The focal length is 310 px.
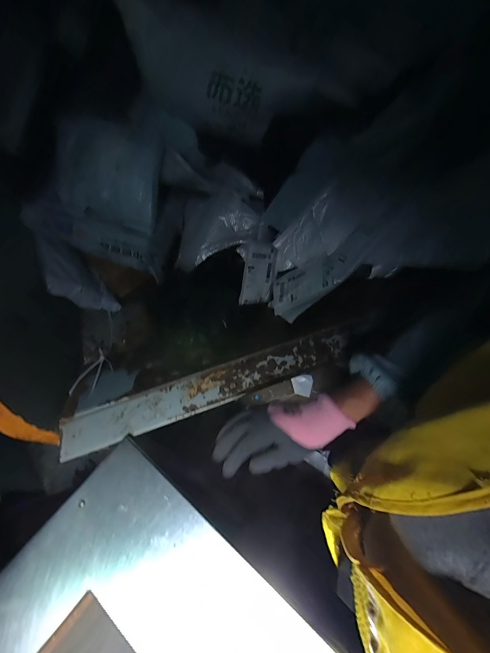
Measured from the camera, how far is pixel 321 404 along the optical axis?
375 mm

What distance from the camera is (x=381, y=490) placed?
0.25 meters

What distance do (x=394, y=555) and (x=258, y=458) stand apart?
6.60 inches

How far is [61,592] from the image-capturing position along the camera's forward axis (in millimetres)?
402

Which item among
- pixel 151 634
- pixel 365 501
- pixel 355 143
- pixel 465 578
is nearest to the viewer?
pixel 465 578

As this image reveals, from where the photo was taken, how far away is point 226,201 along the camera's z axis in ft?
2.34

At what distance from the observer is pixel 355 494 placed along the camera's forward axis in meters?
0.28

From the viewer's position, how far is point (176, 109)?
0.55 meters

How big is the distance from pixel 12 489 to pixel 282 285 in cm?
166.5

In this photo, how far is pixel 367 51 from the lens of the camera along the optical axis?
0.49 meters

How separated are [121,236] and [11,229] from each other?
0.27m

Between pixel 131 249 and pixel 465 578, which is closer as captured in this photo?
pixel 465 578

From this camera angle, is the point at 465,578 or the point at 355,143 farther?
the point at 355,143

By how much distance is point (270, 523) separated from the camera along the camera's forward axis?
1.807 feet

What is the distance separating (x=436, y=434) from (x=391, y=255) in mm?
461

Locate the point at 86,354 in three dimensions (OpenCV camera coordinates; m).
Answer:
(-0.357, 0.063, 0.702)

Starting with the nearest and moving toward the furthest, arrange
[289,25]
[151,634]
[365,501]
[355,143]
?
[365,501]
[151,634]
[289,25]
[355,143]

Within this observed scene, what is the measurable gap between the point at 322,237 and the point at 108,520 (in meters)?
0.61

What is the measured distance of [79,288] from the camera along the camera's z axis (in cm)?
64.7

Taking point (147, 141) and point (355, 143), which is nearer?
point (147, 141)

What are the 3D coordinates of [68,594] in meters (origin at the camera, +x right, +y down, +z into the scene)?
(-0.228, 0.347, 0.401)

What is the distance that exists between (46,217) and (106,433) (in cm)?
46.4

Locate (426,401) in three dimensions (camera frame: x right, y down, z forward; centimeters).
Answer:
(17.8, 7.4, 30.4)
